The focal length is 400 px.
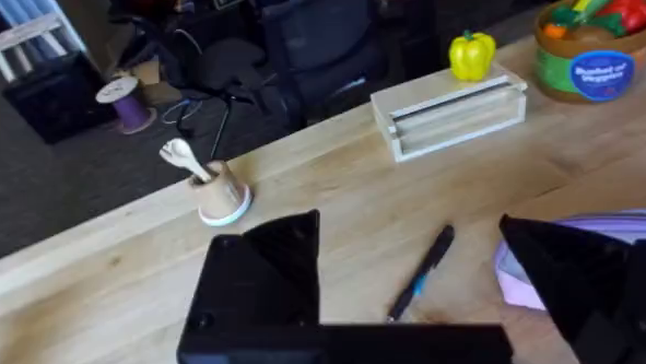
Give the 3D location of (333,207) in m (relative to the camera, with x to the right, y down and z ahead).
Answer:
(0.014, 0.033, 0.522)

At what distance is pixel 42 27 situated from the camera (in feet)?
7.784

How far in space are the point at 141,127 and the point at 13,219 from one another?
2.609 ft

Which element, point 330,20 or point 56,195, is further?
point 56,195

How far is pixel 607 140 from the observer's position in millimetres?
467

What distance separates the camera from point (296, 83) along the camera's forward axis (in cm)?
112.7

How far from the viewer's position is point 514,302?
1.215ft

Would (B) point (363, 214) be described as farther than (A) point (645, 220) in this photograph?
Yes

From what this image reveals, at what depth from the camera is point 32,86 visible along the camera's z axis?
7.718 feet

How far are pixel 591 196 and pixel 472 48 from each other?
230mm

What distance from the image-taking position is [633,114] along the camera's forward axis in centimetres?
48.1

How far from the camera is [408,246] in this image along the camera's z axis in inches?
17.63

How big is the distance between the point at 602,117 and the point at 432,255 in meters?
0.285

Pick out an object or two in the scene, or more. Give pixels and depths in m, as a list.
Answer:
- bag (631, 225): 0.294 m

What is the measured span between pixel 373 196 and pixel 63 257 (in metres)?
0.482

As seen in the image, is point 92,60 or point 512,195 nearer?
point 512,195

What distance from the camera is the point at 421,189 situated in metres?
0.499

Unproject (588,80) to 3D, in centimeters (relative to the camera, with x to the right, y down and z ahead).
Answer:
(34.0, -13.0, 51.2)
